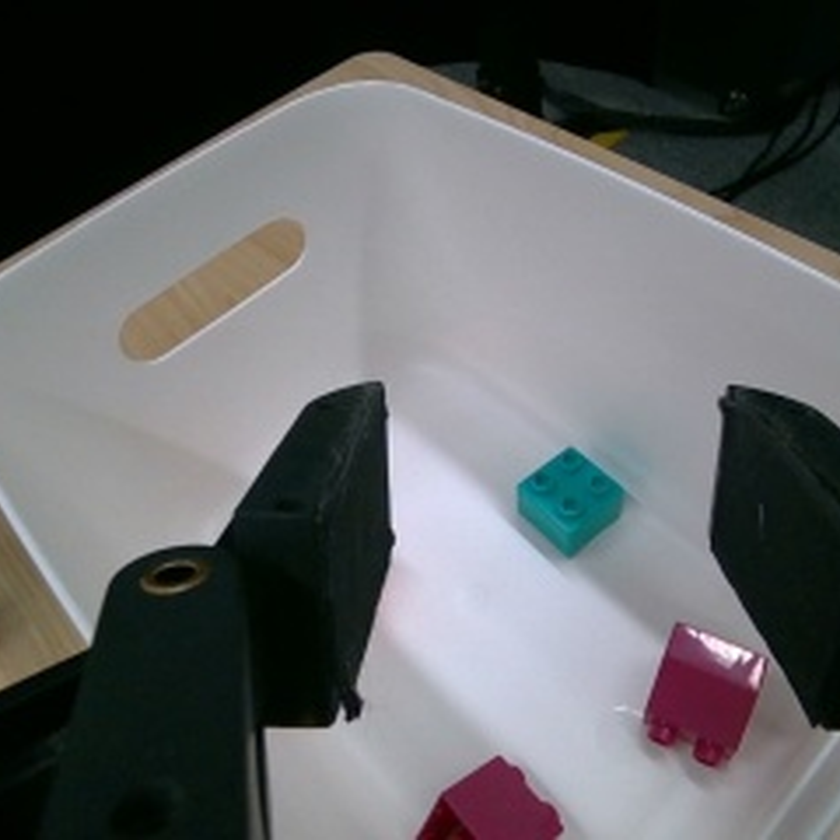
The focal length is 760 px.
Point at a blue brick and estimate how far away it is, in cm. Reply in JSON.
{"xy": [572, 495], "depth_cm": 30.1}
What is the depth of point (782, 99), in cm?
144.3
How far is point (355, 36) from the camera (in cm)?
83.9
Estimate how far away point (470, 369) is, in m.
0.364
